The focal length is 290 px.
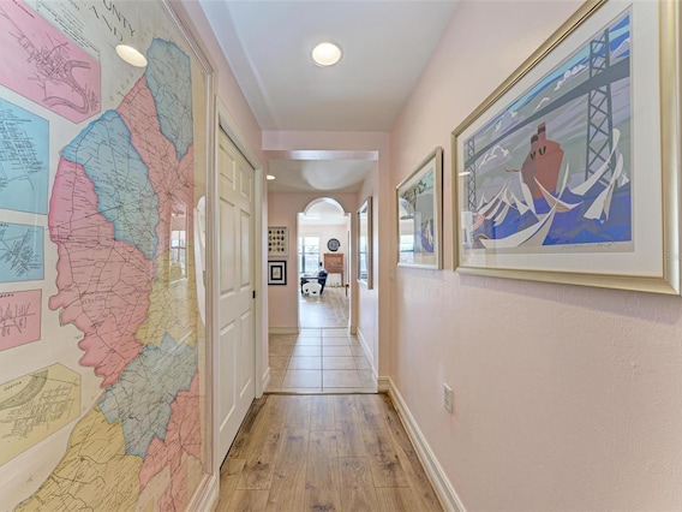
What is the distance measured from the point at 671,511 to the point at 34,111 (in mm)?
1413

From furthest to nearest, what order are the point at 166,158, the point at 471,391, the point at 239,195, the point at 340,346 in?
the point at 340,346, the point at 239,195, the point at 471,391, the point at 166,158

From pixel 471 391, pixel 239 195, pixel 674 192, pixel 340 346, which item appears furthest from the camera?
pixel 340 346

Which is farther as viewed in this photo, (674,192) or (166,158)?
(166,158)

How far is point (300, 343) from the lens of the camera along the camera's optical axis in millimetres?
4191

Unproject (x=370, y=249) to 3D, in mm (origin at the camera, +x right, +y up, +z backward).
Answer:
(314, 75, -3299)

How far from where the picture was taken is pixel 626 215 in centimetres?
62

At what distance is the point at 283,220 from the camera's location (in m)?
4.83

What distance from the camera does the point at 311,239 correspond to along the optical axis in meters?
12.0

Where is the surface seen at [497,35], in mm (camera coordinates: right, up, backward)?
(555, 788, -1077)

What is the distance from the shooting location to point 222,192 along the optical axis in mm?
1701

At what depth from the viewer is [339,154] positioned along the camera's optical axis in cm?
266

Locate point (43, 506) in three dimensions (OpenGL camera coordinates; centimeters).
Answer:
(-61, -51, -56)

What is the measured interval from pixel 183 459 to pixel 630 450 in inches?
55.0

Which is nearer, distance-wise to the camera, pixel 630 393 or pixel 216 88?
pixel 630 393

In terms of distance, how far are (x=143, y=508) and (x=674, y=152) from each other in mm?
1588

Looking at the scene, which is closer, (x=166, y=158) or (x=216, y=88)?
(x=166, y=158)

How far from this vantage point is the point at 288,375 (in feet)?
9.90

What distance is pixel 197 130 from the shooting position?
1240 mm

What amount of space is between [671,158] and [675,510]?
64 cm

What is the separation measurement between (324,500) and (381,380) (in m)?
1.28

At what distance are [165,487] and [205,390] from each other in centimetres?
39

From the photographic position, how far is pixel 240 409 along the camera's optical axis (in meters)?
2.09
